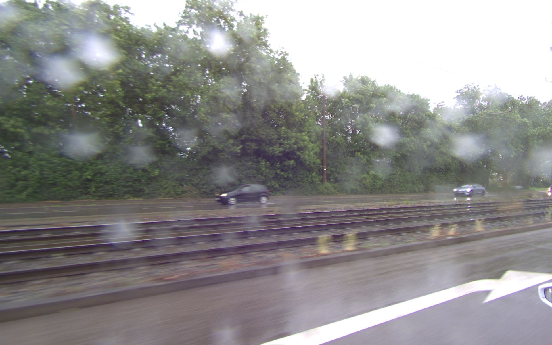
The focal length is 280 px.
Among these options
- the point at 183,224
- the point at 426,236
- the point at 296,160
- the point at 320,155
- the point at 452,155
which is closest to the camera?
the point at 426,236

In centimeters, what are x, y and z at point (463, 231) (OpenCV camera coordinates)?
(467, 137, 712)

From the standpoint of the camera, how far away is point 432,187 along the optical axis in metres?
43.6

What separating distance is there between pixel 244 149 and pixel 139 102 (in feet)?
32.6

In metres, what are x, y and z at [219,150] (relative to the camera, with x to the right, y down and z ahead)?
(-5.52, -2.16, 26.49)

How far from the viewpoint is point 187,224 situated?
805 centimetres

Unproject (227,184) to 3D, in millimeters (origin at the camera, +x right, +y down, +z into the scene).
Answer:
(-4742, 877, 26368)

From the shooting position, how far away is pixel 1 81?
61.4 ft

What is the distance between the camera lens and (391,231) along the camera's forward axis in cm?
796

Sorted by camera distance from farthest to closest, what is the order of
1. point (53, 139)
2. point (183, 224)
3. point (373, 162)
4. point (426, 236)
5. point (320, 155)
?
point (373, 162) → point (320, 155) → point (53, 139) → point (183, 224) → point (426, 236)

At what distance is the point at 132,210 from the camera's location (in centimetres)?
2244

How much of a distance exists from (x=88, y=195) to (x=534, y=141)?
6580cm

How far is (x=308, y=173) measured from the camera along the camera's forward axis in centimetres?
3099

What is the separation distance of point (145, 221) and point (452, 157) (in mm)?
47350

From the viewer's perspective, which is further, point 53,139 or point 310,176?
point 310,176

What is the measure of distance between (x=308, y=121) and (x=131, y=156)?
57.3 feet

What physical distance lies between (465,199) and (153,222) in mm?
20885

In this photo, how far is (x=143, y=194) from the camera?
75.2ft

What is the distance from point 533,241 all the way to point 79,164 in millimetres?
24928

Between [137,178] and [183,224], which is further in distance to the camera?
[137,178]

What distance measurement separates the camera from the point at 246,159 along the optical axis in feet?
91.7

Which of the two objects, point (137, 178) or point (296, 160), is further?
point (296, 160)

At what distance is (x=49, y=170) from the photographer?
19672 millimetres
